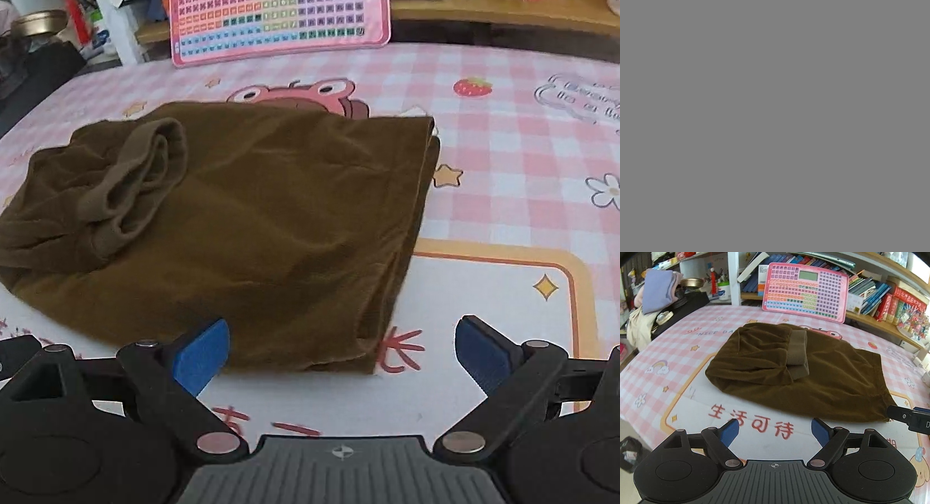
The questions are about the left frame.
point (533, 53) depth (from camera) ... 38 cm
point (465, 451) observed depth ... 5 cm
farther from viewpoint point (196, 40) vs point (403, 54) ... point (196, 40)
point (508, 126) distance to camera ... 30 cm
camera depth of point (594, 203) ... 23 cm
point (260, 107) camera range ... 34 cm
